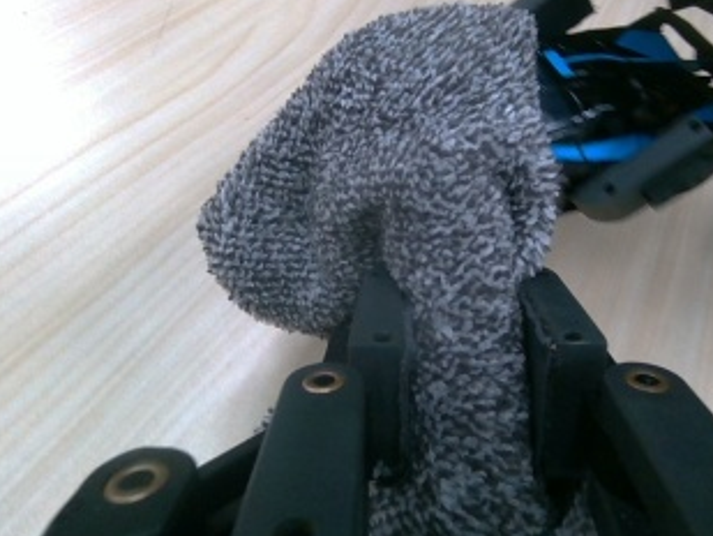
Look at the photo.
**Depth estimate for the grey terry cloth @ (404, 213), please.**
0.090 metres

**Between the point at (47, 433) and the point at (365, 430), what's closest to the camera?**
the point at (365, 430)

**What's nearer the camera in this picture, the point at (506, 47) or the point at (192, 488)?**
the point at (192, 488)

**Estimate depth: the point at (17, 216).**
0.196 metres

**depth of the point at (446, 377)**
0.080 metres

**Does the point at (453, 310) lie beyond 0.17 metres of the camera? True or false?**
false

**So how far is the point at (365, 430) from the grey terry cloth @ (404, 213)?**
0.040 metres

